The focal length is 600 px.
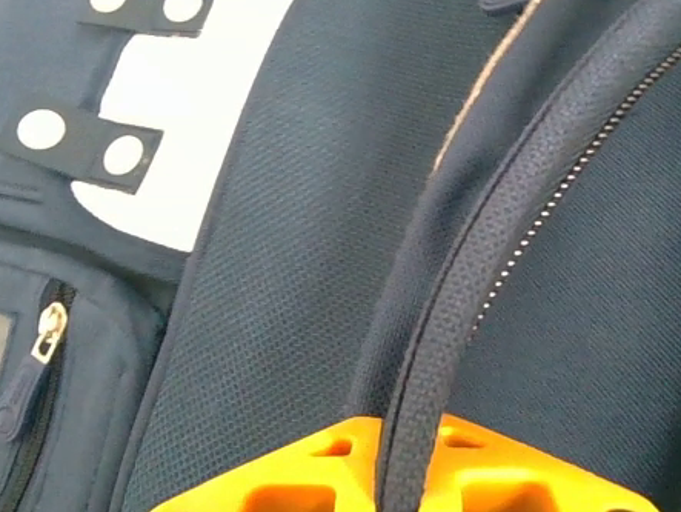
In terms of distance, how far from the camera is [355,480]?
71 mm

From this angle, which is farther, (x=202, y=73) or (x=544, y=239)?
(x=202, y=73)

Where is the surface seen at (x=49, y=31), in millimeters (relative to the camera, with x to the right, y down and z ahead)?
(-117, -90, 244)

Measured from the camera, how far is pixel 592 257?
0.138 m

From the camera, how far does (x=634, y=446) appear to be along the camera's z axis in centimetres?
12.4

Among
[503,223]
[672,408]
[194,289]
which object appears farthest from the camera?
[194,289]

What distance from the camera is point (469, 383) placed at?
138 mm

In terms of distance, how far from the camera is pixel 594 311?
5.29 inches

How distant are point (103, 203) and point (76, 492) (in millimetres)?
92

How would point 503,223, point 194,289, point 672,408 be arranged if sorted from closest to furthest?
point 503,223 → point 672,408 → point 194,289

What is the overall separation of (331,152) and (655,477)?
116 mm

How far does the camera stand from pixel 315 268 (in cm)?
16.7

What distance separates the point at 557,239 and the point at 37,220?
0.183 m

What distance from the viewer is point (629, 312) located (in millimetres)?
132

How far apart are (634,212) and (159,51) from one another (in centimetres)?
17.3

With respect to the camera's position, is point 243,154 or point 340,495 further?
point 243,154

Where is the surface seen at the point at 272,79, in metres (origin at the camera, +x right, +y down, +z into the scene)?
(-0.022, -0.057, 0.192)

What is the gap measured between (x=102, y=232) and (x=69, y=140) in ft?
0.132

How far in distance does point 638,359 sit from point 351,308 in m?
0.071

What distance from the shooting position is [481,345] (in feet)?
0.456

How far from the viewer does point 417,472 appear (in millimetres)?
70

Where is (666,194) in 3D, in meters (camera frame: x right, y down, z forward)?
(0.078, -0.015, 0.137)

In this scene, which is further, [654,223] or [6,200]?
[6,200]
